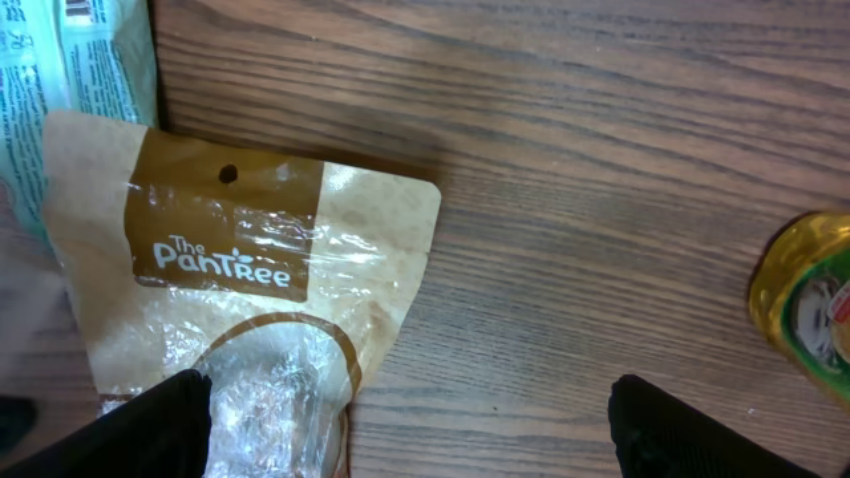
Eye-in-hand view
Are the gripper fingertips closer than 260 mm to the teal packet? Return a boolean.
true
